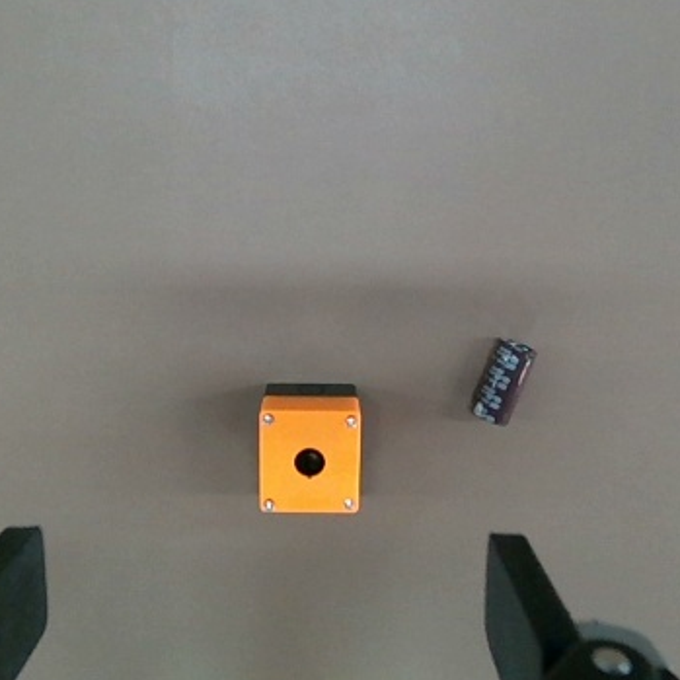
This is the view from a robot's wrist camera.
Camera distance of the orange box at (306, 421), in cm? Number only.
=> 53.6
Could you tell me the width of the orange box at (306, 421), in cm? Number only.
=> 7.1
